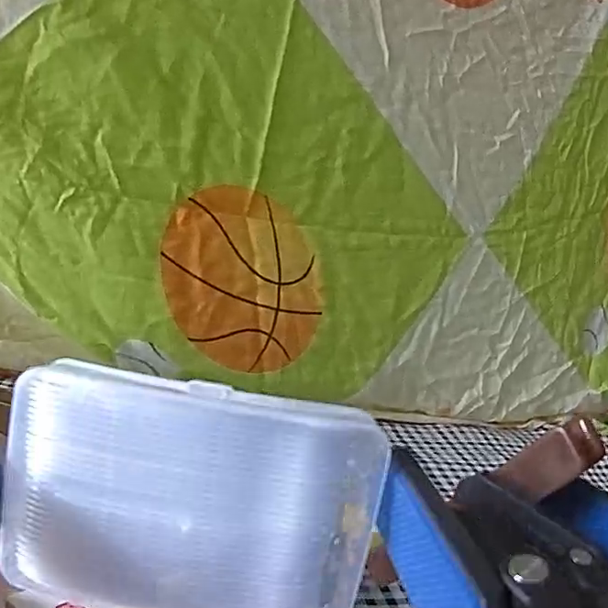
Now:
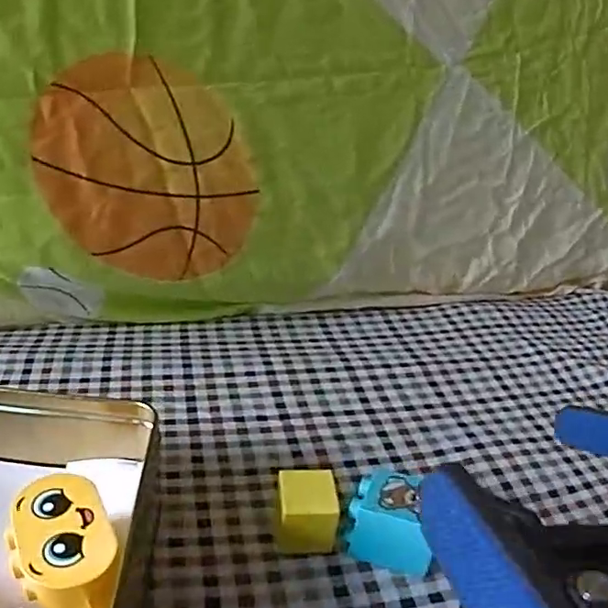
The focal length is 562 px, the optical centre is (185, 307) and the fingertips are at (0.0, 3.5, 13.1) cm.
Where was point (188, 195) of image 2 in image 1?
[270, 307]
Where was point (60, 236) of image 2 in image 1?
[168, 319]
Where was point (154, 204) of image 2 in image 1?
[244, 309]
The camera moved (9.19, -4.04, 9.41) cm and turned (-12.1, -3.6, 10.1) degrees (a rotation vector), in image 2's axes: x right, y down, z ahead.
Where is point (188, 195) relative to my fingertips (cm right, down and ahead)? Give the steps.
Same point in image 1: (270, 307)
Lens distortion: small
Without the rotation = (270, 307) rotated by (12.1, 3.6, -10.1) degrees = (297, 168)
Parallax in x = 297 − 188 = 109 px
Pixels from centre = 297 − 185 = 112 px
Depth = (focal length × move right − pixels from centre × move ahead) / parallax = (562 × 9.19 − 112 × 9.41) / 109 = (5164.78 − 1053.92) / 109 = 4110.86 / 109 = 37.7 cm
Right of the camera = (x − centre x) × depth / focal length = (188 − 185) × 37.7 / 562 = 0.2 cm
Down from the camera = (y − centre y) × depth / focal length = (195 − 307) × 37.7 / 562 = -7.5 cm
From the fingertips = (right, down, depth) − fingertips = (0.2, -7.5, 37.7) − (0.0, 3.5, 13.1) = (0.2, -11.0, 24.6) cm
Between the fingers? no
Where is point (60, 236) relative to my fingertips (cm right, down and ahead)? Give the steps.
Same point in image 1: (168, 319)
Lens distortion: small
Without the rotation = (168, 319) rotated by (12.1, 3.6, -10.1) degrees = (195, 199)
Parallax in x = 195 − 60 = 135 px
Pixels from centre = 195 − 185 = 10 px
Depth = (focal length × move right − pixels from centre × move ahead) / parallax = (562 × 9.19 − 10 × 9.41) / 135 = (5164.78 − 94.1) / 135 = 5070.68 / 135 = 37.6 cm
Right of the camera ≈ -8.5 cm
Down from the camera ≈ -4.9 cm
From the fingertips = (right, down, depth) − fingertips = (-8.5, -4.9, 37.6) − (0.0, 3.5, 13.1) = (-8.5, -8.4, 24.5) cm
Between the fingers? no
